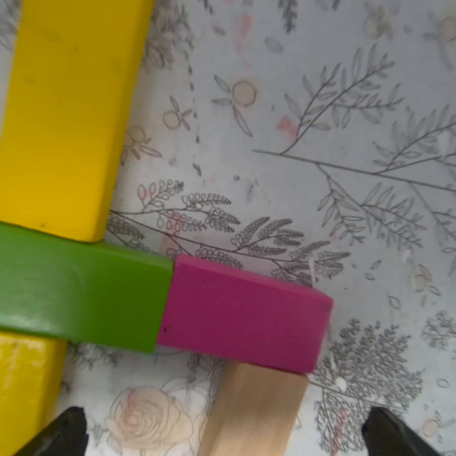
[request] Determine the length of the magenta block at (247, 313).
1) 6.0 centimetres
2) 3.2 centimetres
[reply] 1
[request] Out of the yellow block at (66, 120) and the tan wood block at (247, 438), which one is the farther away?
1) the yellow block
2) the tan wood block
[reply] 2
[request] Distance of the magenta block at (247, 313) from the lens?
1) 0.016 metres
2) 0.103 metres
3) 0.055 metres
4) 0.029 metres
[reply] 2
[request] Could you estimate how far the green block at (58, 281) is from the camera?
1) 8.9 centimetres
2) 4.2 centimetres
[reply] 1
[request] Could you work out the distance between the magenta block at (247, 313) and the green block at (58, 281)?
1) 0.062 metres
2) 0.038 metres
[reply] 1
